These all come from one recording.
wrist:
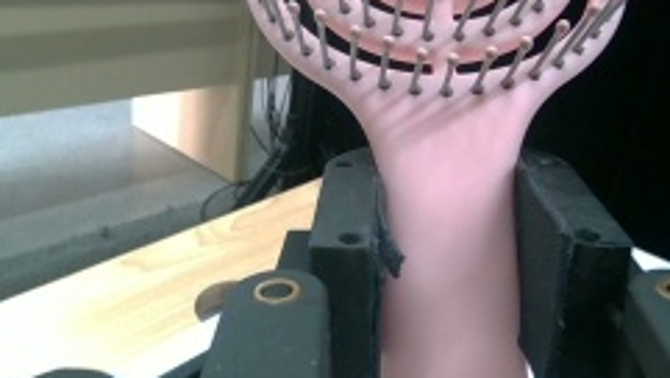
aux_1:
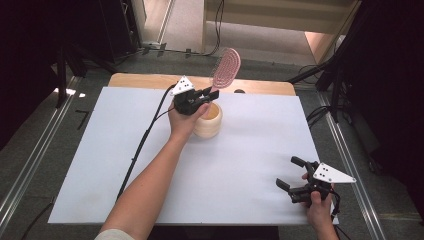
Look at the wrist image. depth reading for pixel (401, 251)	0.09 m
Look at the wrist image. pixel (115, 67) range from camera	1.47 m
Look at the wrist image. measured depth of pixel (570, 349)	0.08 m
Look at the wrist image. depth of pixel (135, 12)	1.46 m
